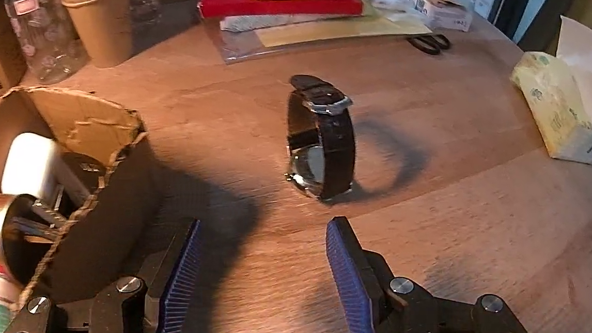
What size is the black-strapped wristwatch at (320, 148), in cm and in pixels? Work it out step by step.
Real size ≈ 7.2 cm
Edge pixels: (319, 200), (322, 80)
Size in pixels = √((322 - 319)² + (200 - 80)²) = 120 px
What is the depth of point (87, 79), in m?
0.288
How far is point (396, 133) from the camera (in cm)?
23.7
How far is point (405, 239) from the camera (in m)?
0.179
